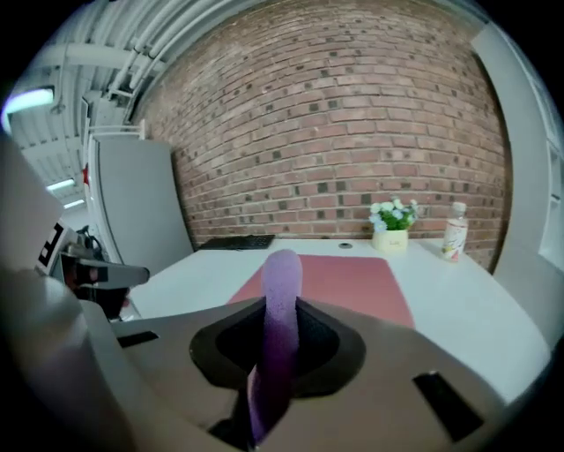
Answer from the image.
[request] How far off is pixel (167, 232) from whoever took this picture (inches)? Number only.
[reply] 29
[request] Pixel (227, 143) is how far from the camera (inches)? Number only.
[reply] 24
[request] Based on this photo, what's the distance between pixel (354, 305) and pixel (316, 139) (inches)? Number only.
[reply] 23
[request] Order pixel (366, 117) and pixel (354, 305) by distance to the camera: which is closest?
[reply] pixel (354, 305)
